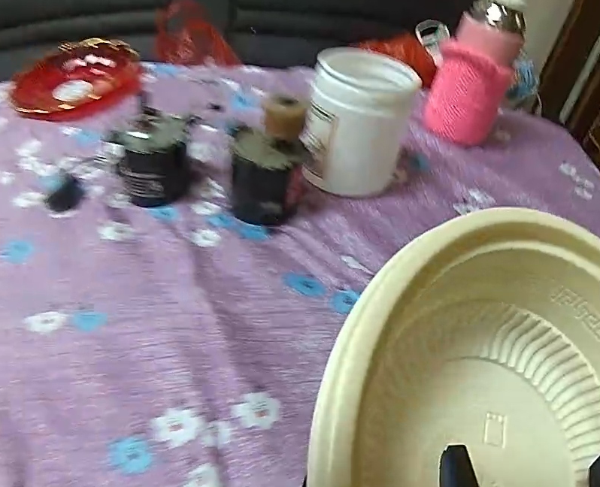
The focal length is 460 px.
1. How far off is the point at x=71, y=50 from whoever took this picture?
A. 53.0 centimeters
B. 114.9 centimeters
A
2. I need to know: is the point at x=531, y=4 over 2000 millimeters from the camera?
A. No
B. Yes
A
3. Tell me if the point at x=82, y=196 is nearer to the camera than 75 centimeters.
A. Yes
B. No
A
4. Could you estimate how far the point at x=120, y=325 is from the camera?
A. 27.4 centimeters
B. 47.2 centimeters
A
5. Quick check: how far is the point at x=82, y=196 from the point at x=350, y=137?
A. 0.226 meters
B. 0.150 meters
A
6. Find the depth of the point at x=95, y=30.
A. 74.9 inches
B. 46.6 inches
B
